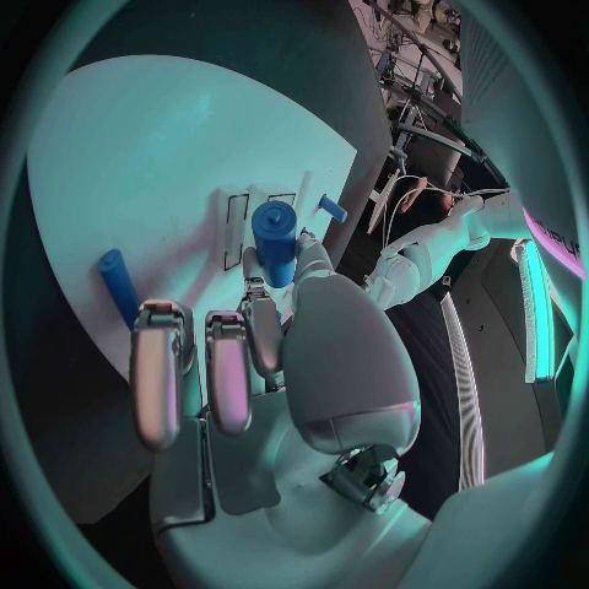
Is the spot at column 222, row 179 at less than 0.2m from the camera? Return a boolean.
true
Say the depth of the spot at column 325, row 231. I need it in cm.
34.8cm
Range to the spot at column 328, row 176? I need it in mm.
222mm
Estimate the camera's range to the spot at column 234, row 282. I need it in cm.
18.0cm
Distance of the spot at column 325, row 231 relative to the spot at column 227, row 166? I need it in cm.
28.0cm
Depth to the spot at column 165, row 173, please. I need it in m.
0.067m
